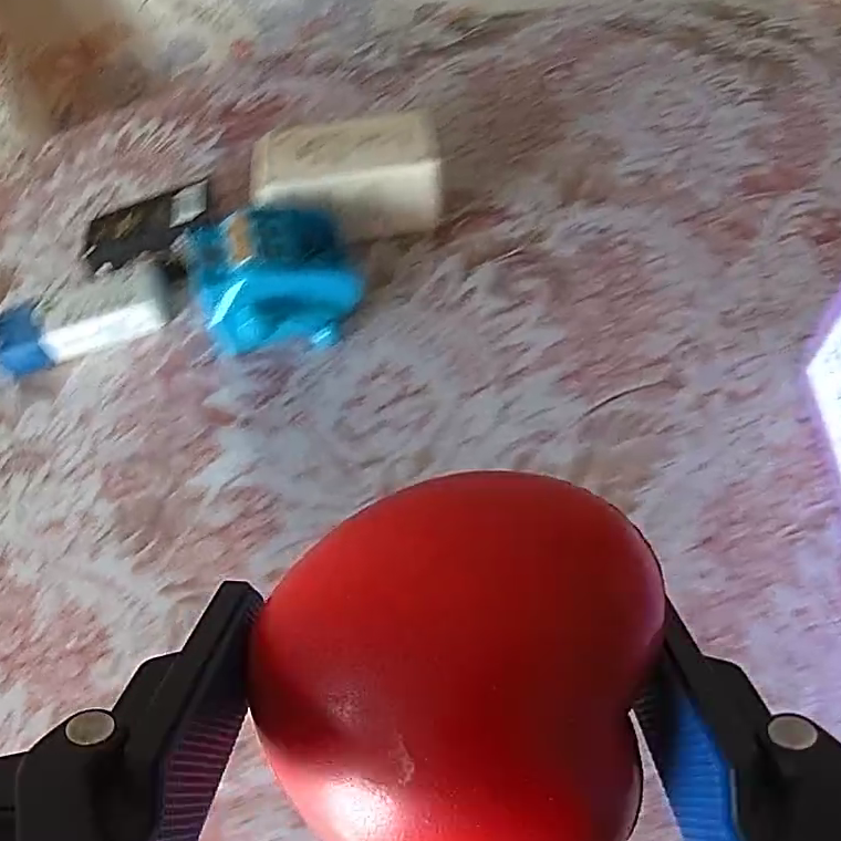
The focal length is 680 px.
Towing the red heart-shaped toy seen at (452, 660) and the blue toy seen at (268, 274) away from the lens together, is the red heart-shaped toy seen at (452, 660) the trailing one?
yes

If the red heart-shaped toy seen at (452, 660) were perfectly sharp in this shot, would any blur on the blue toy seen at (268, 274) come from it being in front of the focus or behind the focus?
behind the focus

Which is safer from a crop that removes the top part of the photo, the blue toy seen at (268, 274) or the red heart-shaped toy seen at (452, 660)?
the red heart-shaped toy

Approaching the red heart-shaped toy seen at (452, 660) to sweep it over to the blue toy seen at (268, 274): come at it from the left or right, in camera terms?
right

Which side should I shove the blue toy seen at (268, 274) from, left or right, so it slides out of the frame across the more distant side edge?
left

